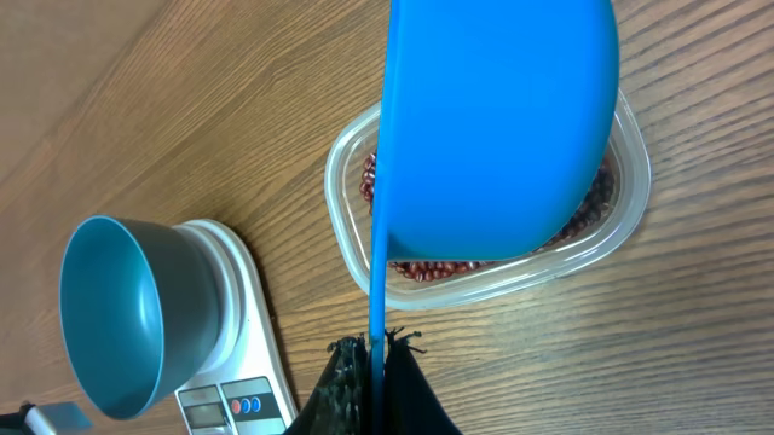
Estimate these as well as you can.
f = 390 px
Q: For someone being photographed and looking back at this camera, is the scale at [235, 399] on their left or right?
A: Right.
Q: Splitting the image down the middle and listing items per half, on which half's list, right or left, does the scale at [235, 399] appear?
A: Left.
